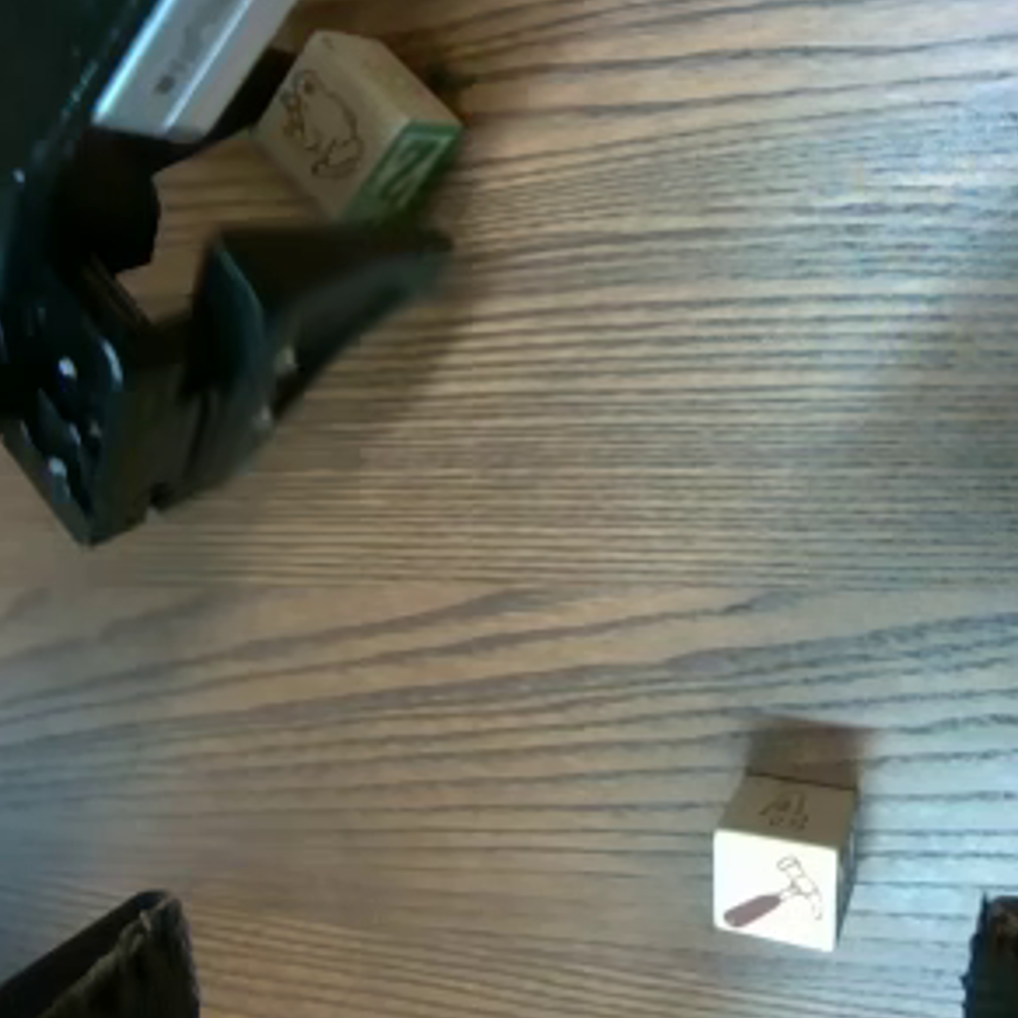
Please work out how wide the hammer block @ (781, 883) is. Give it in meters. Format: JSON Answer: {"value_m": 0.032}
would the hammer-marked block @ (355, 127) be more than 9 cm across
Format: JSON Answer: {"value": false}
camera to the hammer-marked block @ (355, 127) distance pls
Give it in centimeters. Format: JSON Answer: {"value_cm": 25.6}
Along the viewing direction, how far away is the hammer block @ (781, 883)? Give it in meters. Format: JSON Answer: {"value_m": 0.274}
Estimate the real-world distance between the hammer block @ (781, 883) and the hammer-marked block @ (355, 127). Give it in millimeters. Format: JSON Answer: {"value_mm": 203}
